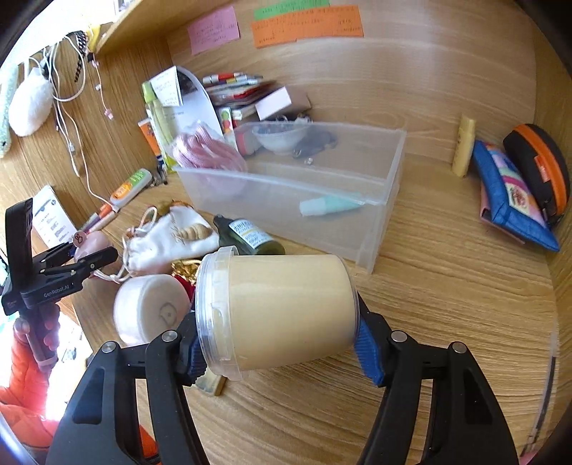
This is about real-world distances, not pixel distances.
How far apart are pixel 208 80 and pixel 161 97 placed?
10.7cm

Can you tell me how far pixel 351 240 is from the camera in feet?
0.57

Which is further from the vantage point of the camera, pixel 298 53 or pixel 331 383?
pixel 298 53

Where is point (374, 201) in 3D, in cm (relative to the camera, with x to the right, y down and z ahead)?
(6.0, -2.4, 13.3)

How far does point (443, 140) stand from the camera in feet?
0.90

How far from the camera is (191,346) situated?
0.07m

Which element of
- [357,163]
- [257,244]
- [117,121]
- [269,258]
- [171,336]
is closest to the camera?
[171,336]

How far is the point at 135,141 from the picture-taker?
1.316ft

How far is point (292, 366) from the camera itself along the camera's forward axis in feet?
0.46

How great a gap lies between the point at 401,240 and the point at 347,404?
161 millimetres

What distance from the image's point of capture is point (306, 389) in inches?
4.91

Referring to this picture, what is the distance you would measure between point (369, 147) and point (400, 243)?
0.441ft

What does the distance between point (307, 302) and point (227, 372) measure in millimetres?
48

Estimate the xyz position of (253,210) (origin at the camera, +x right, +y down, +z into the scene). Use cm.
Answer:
(-3.0, -2.8, 22.5)

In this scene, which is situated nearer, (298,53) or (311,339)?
(311,339)

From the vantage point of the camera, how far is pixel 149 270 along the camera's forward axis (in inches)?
7.28

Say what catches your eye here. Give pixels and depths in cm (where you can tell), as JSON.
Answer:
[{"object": "dark green bottle", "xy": [250, 238], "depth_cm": 18.2}, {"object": "orange-trimmed case", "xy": [540, 168]}, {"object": "pale teal tube", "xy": [329, 207], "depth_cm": 16.1}, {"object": "cream-filled clear tub", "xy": [279, 315]}, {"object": "clear plastic bin", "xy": [379, 222]}, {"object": "round white puff", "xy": [154, 308], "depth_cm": 13.0}]

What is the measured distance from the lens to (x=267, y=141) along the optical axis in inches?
13.67
